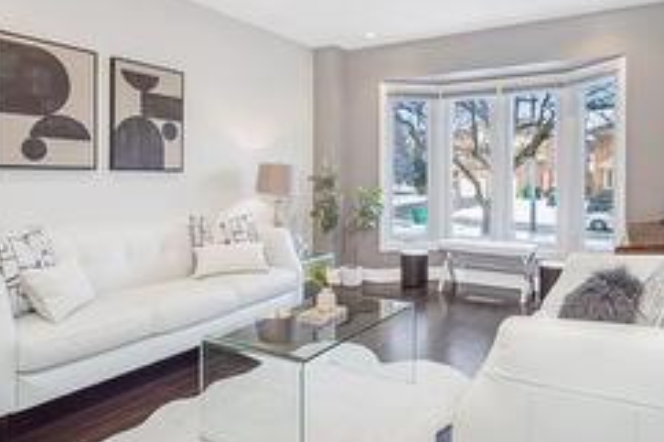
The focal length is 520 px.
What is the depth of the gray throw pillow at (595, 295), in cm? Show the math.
Endpoints: (565, 295), (642, 295)
Real span ≈ 24.2 cm
Span in the image = 642 − 565 = 77 px
Depth = focal length × real span / span in the image = 520 × 24.2 / 77 = 163.4 cm
